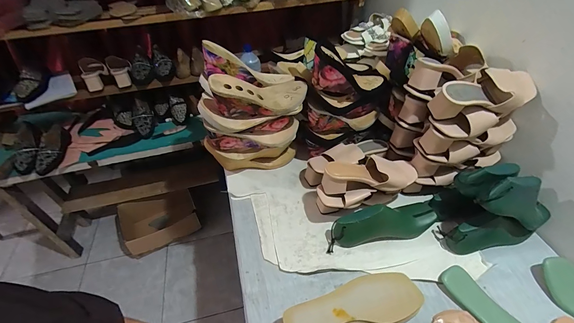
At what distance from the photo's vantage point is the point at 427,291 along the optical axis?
0.57 meters

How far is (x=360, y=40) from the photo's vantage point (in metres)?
0.91

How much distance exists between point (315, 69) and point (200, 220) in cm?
116.6

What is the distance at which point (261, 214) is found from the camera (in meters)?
0.72

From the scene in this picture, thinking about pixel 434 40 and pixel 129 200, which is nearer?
pixel 434 40

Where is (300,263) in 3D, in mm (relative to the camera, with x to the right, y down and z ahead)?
(29, 223, 616)

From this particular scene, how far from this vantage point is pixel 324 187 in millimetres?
638

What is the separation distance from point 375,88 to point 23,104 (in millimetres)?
1122

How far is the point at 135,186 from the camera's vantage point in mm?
1478

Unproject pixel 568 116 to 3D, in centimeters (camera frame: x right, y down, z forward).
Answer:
(55.5, -8.8, 55.5)

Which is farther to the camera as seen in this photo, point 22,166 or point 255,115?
point 22,166

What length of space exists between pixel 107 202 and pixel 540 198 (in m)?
1.65

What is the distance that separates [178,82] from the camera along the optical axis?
1146mm

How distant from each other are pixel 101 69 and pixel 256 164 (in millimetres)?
769

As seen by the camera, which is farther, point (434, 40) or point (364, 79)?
point (364, 79)

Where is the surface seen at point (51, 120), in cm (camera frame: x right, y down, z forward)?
(-105.9, -18.6, 126.8)

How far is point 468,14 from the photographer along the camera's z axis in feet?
2.42

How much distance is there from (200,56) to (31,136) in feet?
2.28

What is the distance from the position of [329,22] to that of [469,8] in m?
0.58

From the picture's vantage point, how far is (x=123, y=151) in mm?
1119

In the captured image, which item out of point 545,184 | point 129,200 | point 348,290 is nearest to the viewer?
point 348,290

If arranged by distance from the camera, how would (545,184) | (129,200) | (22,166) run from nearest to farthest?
(545,184) → (22,166) → (129,200)

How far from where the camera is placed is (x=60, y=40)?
1.00 metres
